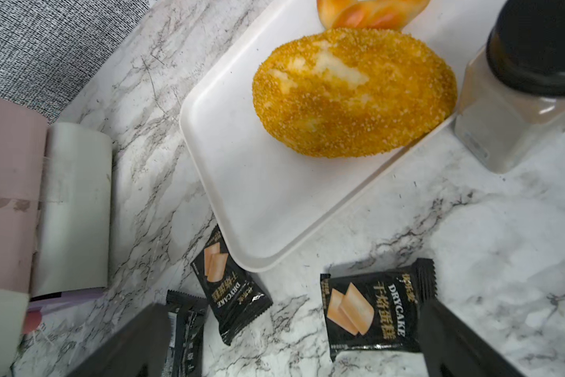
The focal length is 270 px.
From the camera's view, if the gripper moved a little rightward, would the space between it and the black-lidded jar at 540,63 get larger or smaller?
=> Smaller
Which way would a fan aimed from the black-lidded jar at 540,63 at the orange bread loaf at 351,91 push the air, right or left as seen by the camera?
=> Left
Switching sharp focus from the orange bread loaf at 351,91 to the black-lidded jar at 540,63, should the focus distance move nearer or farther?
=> Nearer
